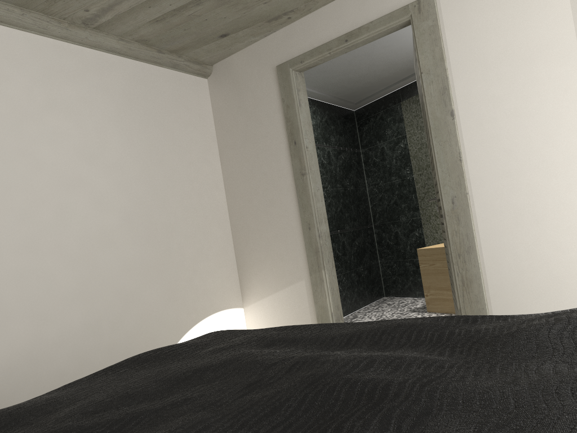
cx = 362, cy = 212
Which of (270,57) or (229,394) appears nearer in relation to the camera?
(229,394)

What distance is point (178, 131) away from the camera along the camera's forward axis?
422 centimetres

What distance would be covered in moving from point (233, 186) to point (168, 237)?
822mm

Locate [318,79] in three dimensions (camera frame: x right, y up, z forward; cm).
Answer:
(-51, 153, 564)

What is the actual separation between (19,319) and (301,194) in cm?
204

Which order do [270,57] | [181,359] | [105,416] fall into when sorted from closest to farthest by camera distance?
1. [105,416]
2. [181,359]
3. [270,57]

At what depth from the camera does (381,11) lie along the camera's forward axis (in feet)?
11.3

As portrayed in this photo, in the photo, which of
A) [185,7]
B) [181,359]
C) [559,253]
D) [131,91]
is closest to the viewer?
[181,359]

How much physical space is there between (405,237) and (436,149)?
3.58 meters

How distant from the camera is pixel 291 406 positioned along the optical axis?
0.94 meters

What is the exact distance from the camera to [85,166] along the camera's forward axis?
3.41 meters

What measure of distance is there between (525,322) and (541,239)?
1.82m

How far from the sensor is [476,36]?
308 centimetres

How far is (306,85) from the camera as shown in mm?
5805

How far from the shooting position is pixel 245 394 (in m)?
1.07

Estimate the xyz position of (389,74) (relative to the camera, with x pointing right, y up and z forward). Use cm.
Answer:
(33, 166, 592)

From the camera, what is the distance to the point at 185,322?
156 inches

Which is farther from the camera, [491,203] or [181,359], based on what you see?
[491,203]

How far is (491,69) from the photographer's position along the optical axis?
120 inches

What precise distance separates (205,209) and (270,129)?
924 mm

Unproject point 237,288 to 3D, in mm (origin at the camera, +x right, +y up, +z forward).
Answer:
(-1155, -704, 4553)

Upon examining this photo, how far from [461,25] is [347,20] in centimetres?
91

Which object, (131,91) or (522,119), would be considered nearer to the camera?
(522,119)
